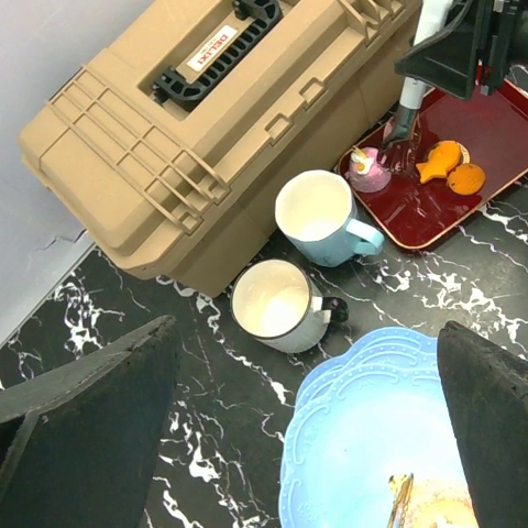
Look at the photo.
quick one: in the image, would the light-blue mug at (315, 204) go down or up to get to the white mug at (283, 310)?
Down.
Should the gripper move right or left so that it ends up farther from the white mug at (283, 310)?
Right.
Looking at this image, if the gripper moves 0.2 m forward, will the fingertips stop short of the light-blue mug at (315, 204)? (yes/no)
Yes.
